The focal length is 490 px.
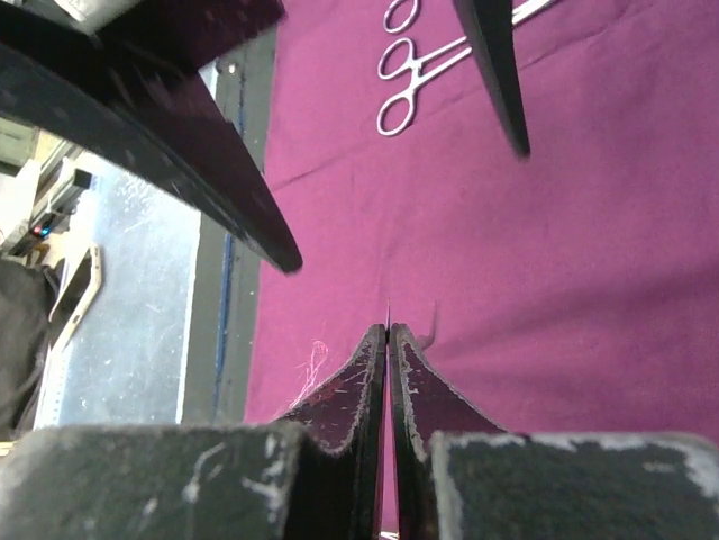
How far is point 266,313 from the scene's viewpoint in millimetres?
367

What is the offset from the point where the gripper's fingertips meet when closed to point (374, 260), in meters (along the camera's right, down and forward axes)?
(0.001, -0.027, 0.147)

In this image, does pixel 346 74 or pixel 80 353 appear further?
pixel 80 353

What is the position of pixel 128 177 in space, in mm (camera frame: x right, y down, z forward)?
(-305, -123, 673)

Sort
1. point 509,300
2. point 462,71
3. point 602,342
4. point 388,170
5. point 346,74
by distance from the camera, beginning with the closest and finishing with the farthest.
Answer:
point 602,342 < point 509,300 < point 462,71 < point 388,170 < point 346,74

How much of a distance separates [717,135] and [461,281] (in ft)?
0.409

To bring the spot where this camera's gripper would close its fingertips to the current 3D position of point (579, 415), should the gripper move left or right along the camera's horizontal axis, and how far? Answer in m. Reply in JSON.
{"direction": "right", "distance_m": 0.079}

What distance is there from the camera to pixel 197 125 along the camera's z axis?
15.7cm

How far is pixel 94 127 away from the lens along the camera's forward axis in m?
0.128

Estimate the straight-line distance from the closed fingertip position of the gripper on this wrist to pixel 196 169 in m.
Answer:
0.075

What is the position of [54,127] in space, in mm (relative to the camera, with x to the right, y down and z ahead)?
(-75, -35, 125)

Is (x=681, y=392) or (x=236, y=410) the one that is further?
(x=236, y=410)

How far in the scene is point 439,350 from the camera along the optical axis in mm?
245

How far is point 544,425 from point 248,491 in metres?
0.193

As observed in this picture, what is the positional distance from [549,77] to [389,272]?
0.438 feet

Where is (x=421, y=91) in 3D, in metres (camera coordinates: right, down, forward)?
(0.039, -0.109, 0.296)

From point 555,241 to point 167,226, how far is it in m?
0.440

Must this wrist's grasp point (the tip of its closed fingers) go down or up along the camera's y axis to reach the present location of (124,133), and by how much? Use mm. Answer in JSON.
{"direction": "up", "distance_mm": 57}

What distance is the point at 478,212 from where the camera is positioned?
24.6cm

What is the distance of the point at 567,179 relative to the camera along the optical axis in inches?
8.37

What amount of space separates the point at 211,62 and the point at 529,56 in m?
0.158

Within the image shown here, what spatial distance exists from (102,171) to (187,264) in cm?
39.4

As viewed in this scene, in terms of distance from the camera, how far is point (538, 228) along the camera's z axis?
21.8 centimetres

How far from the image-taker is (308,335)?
327 mm

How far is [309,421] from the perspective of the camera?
81 mm

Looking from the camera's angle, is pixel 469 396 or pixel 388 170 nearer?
pixel 469 396

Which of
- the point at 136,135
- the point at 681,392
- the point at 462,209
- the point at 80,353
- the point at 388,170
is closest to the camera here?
the point at 136,135
